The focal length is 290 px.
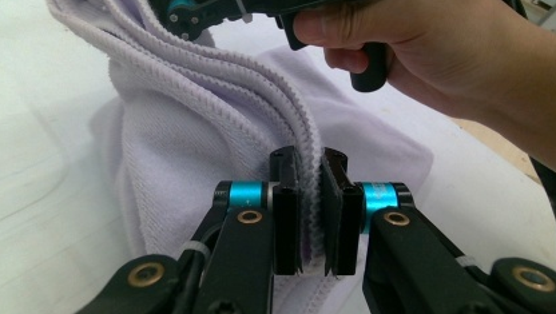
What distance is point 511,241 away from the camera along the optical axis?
0.789 ft

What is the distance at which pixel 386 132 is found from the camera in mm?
271

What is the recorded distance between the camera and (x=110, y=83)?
225mm

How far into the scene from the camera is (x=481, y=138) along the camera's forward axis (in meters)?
0.345

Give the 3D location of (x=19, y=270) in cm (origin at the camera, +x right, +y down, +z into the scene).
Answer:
(-12.4, 5.5, 13.8)

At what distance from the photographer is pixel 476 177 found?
281 mm

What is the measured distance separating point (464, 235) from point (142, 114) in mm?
248

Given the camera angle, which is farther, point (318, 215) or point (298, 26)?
point (298, 26)

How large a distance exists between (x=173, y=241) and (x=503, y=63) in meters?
0.167

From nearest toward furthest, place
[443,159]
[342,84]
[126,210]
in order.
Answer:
[126,210] < [443,159] < [342,84]

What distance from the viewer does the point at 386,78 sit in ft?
0.622

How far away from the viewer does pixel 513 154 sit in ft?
1.127

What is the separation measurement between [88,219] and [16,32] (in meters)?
0.184

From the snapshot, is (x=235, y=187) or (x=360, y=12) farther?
(x=360, y=12)

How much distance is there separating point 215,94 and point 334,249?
0.265 ft

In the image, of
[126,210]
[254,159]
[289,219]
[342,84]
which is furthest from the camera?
[342,84]

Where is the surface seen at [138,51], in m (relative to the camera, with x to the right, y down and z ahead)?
(-0.056, -0.042, 0.116)

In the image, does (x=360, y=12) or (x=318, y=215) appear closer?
(x=318, y=215)

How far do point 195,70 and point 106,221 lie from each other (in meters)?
0.104

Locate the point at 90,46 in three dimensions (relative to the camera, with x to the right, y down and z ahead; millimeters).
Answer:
(-159, -94, 244)

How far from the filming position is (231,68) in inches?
4.64

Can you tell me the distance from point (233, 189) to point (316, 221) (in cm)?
2.8

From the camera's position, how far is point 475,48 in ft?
0.424
